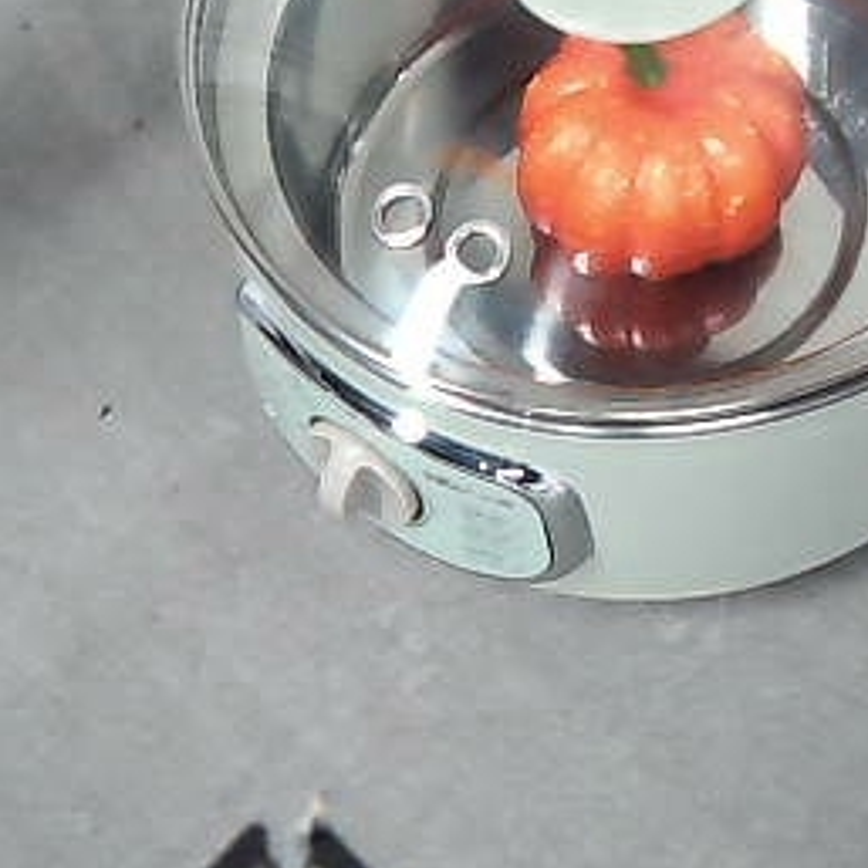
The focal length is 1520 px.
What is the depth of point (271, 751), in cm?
49.1
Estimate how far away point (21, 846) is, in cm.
49.5
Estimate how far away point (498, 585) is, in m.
0.49
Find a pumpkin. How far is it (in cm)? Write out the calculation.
Location: (663, 143)
Endpoints: (519, 174), (806, 134)
Size in pixels = √((806 − 519)² + (174 − 134)²) = 290 px
Physical size ≈ 7.8 cm
Depth = focal length × physical size ÷ size in pixels = 1520 × 7.8 ÷ 290 = 40.9 cm
